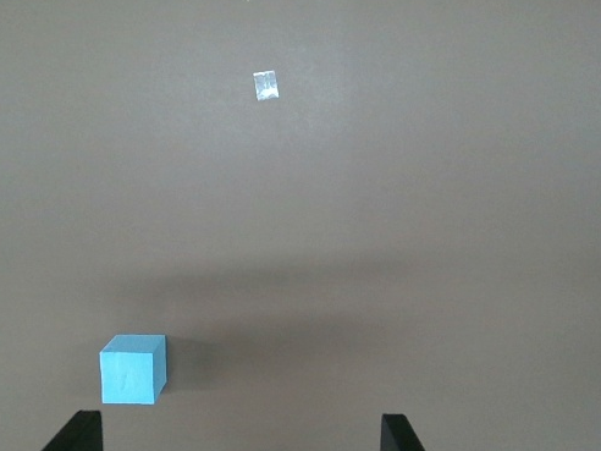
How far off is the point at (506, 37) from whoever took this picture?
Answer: 21.3 inches
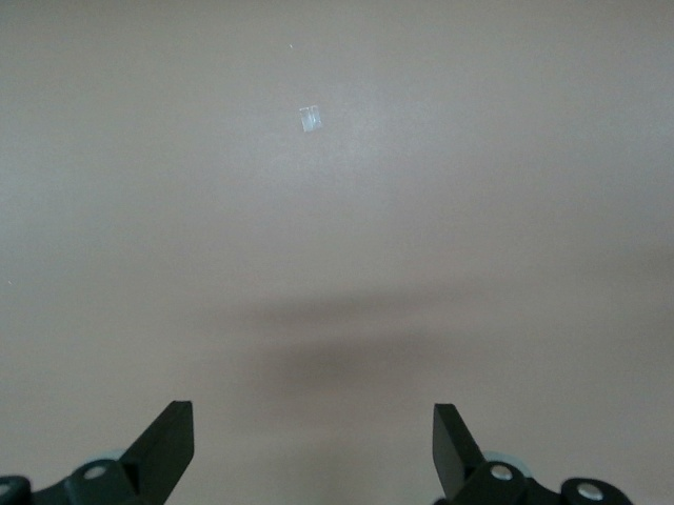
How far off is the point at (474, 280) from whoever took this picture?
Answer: 21.9 inches
